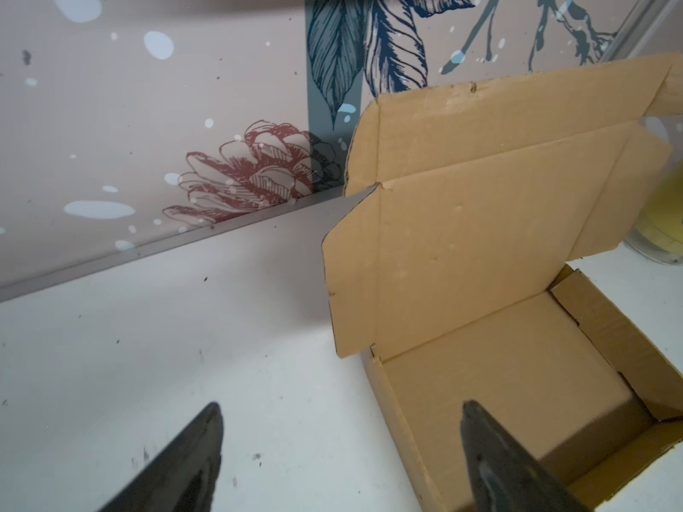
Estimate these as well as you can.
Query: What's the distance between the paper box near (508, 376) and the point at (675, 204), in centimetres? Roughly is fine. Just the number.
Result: 33
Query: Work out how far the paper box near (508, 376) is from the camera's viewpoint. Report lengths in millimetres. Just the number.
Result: 326
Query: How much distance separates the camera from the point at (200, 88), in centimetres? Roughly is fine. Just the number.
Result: 31
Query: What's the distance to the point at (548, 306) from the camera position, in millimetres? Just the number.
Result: 380
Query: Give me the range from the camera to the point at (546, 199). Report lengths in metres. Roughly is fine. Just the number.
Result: 0.27
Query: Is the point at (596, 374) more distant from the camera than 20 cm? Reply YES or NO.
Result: YES
